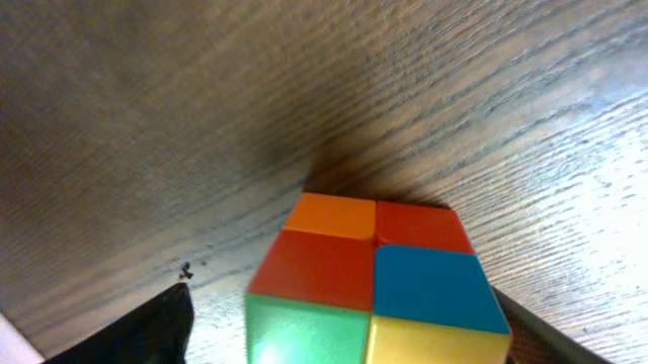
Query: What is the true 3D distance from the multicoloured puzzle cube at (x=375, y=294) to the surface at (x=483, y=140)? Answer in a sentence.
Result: The multicoloured puzzle cube at (x=375, y=294) and the surface at (x=483, y=140) sit about 5.7 centimeters from each other.
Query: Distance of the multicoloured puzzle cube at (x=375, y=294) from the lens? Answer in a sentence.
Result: From the lens, the multicoloured puzzle cube at (x=375, y=294) is about 6.4 centimeters away.
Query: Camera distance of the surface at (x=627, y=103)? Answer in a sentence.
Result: The distance from the camera to the surface at (x=627, y=103) is 8.4 centimeters.
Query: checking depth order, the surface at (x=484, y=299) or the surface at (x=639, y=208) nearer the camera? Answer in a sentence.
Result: Of the surface at (x=484, y=299) and the surface at (x=639, y=208), the camera is closer to the surface at (x=484, y=299).
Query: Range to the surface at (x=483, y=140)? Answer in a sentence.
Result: From where the picture was taken, the surface at (x=483, y=140) is about 9.3 centimeters away.
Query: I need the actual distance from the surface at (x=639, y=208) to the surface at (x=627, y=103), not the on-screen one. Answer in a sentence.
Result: The distance of the surface at (x=639, y=208) from the surface at (x=627, y=103) is about 3.2 centimeters.
